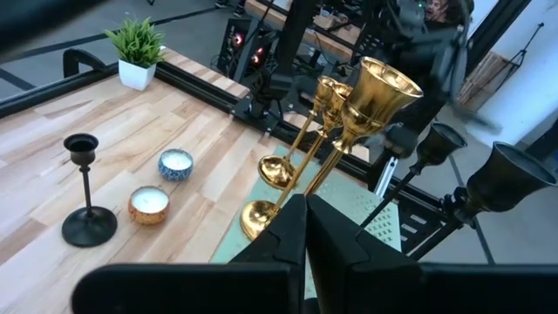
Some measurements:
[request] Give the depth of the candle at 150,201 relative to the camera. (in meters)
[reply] 0.472
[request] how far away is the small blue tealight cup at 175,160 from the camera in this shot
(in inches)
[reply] 22.0
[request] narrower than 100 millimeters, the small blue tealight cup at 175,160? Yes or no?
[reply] Yes.
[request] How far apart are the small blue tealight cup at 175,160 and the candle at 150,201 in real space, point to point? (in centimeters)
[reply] 11.1
